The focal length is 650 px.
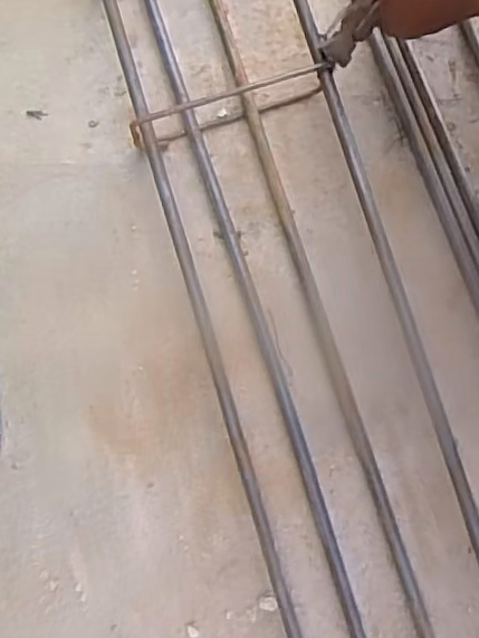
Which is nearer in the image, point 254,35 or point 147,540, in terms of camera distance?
point 147,540

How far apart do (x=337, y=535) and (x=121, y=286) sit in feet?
0.758

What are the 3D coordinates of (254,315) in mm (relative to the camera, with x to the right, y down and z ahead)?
(10, -2, 458)

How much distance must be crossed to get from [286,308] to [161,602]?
216mm

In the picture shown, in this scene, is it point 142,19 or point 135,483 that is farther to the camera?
point 142,19

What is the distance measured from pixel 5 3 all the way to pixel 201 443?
1.234 feet

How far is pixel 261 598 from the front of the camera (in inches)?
17.03

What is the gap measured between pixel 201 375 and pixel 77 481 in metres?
0.110

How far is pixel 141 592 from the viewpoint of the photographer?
0.437 m

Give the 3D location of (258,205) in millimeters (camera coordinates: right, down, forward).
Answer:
(14, -84, 482)

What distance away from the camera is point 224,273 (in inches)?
18.83

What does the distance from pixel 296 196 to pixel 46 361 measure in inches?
8.54

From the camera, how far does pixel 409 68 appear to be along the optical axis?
49.0 cm

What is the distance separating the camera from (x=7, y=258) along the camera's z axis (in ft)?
1.579

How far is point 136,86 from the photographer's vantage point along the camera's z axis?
448mm

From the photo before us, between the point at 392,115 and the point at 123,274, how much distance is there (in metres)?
0.235

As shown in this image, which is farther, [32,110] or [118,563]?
[32,110]

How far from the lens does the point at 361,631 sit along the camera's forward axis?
41.9 cm

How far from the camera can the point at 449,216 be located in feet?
1.577

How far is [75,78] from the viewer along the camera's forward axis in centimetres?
50.6

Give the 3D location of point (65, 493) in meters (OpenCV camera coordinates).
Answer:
(-0.119, 0.119, 0.451)
